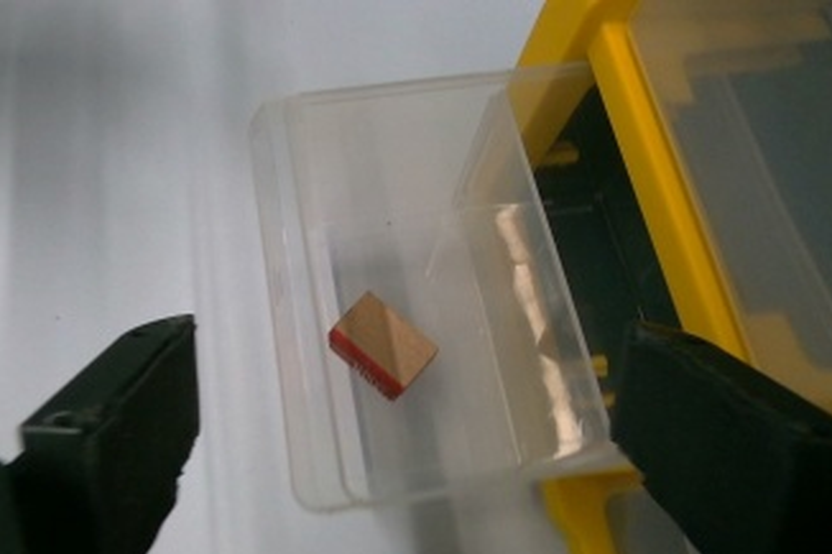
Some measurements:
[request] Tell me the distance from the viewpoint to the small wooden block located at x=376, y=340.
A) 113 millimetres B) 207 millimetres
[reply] B
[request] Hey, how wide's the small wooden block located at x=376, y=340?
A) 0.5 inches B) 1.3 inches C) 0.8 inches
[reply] B
